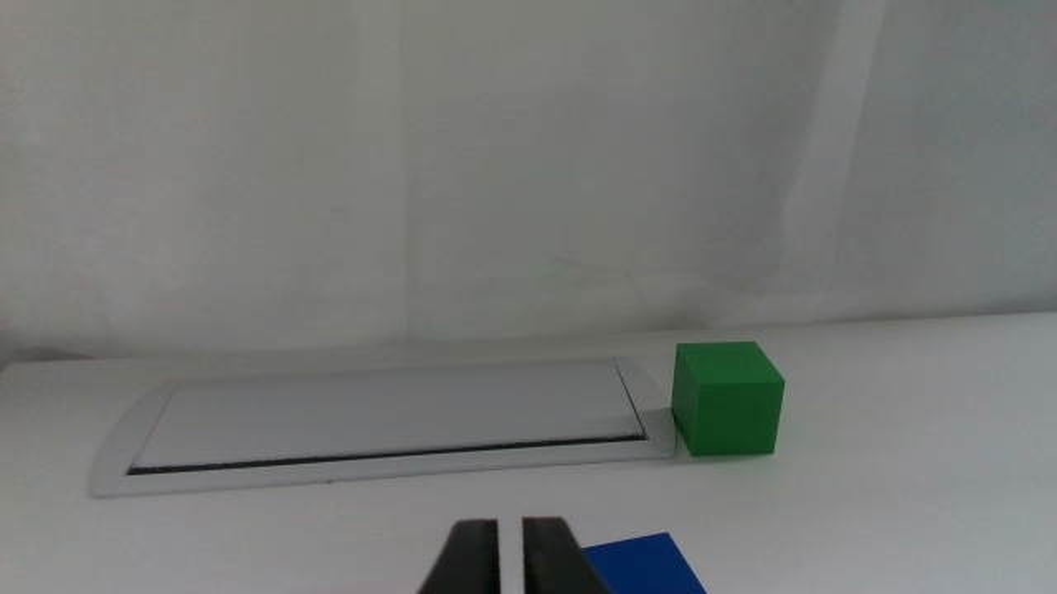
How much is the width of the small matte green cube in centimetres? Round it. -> 6
